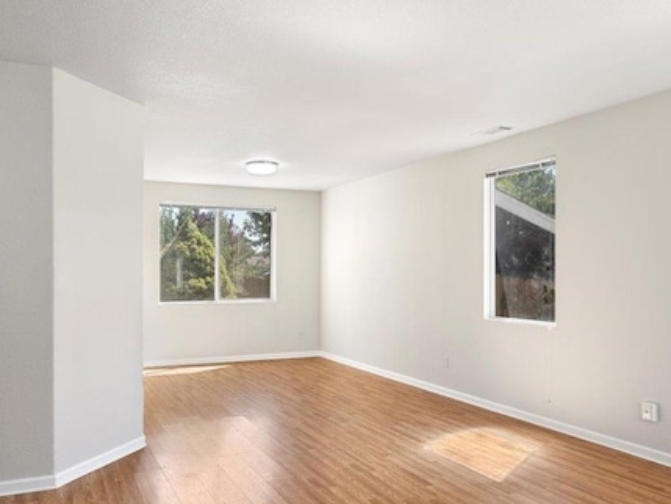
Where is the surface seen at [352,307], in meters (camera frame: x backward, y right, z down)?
(-7.76, 0.23, 0.80)

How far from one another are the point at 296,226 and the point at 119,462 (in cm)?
528

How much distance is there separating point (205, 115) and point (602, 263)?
11.0 feet

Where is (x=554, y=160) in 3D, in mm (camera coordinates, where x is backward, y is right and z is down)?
(-4855, 1870, -777)

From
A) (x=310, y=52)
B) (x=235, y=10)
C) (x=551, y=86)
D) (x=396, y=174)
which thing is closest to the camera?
(x=235, y=10)

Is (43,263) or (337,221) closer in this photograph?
(43,263)

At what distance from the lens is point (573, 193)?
15.2 ft

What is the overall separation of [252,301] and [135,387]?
4.20m

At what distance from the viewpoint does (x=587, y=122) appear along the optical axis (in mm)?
4535

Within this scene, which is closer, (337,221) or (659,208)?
(659,208)

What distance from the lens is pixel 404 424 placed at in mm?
4704

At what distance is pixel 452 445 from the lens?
13.6ft

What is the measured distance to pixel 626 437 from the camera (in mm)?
4105

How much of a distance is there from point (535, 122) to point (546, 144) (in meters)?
0.24

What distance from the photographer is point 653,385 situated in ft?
13.0

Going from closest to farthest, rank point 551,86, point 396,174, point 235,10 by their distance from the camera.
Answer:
point 235,10
point 551,86
point 396,174

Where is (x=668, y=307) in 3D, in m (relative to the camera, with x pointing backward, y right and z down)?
(-3.91, 2.30, 0.39)

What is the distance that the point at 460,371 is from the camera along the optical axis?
18.8 ft

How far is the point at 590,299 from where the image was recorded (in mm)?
4461

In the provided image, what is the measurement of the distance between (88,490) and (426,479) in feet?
6.86

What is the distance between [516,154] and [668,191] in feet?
4.82

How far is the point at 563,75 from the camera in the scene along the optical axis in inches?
145

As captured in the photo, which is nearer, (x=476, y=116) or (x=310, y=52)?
(x=310, y=52)
